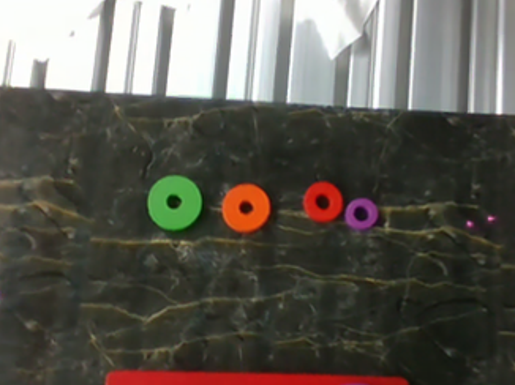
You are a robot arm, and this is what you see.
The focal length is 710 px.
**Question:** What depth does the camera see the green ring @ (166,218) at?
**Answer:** 0.443 meters

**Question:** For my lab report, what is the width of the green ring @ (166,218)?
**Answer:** 0.033 meters

